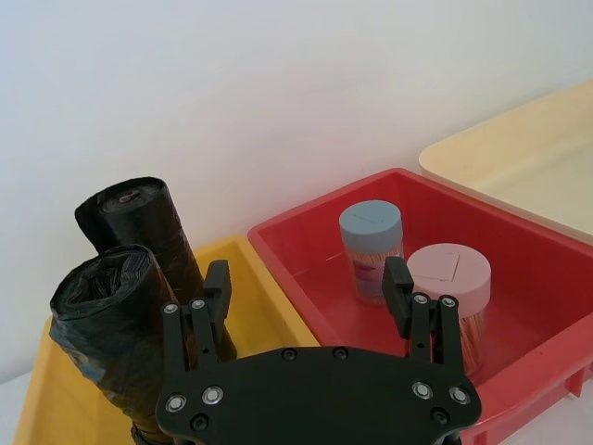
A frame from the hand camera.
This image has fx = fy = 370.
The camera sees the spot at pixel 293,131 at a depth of 37.9 cm.
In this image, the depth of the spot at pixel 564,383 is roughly 20.2 cm.
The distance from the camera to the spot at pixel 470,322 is 20.7 cm.
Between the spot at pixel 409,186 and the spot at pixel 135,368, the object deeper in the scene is the spot at pixel 409,186.
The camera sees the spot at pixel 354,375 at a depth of 11.2 cm.
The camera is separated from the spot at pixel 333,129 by 40.0 cm.
